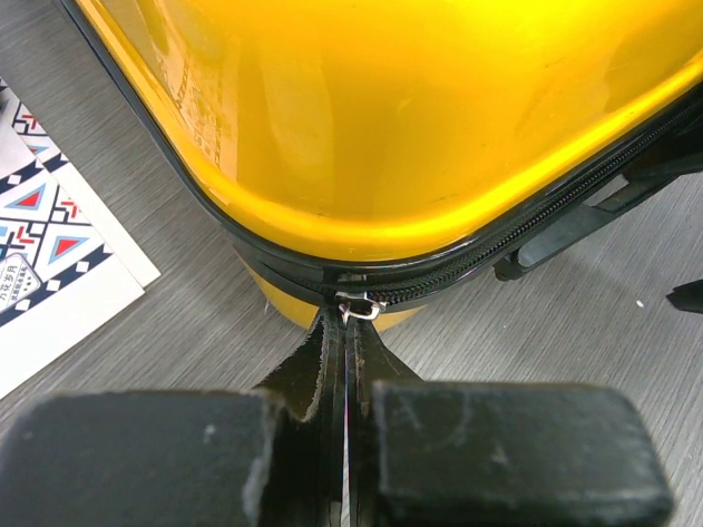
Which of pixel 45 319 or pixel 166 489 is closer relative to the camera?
pixel 166 489

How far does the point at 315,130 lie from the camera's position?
0.083 metres

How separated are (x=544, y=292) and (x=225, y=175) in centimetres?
23.5

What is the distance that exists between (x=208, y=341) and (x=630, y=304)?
0.266 m

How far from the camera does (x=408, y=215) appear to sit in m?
0.105

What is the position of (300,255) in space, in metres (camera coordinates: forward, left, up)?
(0.114, 0.013, 0.002)

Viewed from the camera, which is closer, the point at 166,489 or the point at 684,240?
the point at 166,489

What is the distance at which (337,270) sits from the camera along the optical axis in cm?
11.4

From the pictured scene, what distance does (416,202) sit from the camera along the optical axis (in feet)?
0.332

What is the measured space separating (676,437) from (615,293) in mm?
90

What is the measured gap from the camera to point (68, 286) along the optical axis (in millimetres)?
252

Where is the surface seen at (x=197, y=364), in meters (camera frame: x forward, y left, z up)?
(0.243, 0.086, -0.057)

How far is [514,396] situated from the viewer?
35mm

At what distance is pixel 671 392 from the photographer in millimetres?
262

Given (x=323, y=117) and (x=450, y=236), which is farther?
(x=450, y=236)

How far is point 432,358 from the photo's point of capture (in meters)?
0.257

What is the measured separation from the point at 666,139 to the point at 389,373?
0.607 feet

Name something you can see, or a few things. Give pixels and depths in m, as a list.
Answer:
- metal slider (359, 310): 0.136 m
